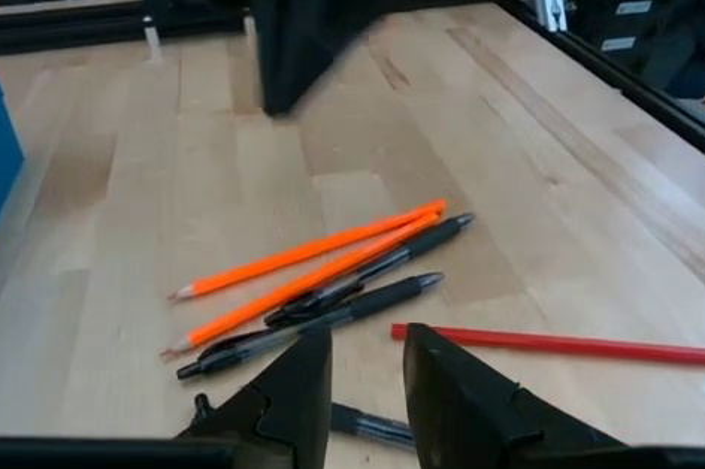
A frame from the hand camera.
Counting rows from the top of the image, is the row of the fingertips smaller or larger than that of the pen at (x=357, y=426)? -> Smaller.
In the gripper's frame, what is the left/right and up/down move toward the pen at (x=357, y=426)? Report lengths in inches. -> Right: 0.1 in and down: 3.0 in.
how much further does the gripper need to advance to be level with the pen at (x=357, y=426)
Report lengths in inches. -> 2.7 in.
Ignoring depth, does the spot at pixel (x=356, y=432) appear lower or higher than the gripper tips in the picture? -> Lower.
